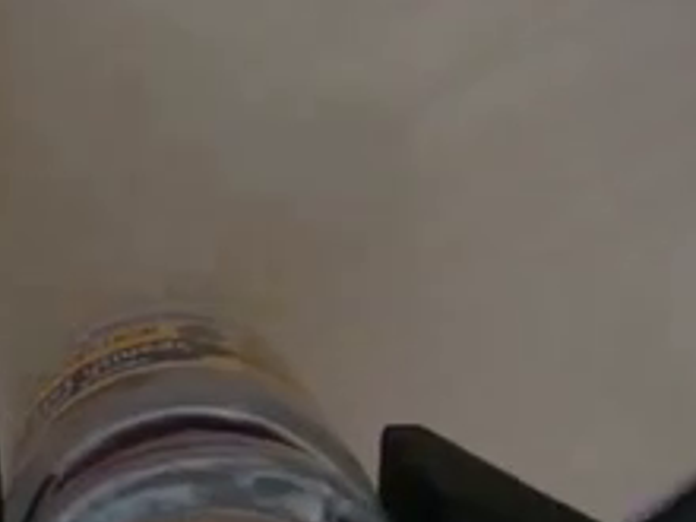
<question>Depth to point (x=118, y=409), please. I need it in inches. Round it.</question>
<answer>4 inches</answer>
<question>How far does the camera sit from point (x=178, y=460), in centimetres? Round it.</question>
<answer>9 centimetres</answer>
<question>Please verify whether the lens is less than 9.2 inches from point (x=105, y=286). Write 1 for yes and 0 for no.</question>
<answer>1</answer>
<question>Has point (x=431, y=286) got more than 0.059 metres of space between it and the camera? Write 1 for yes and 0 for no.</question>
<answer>1</answer>
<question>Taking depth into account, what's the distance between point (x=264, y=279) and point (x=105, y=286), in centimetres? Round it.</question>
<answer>2 centimetres</answer>
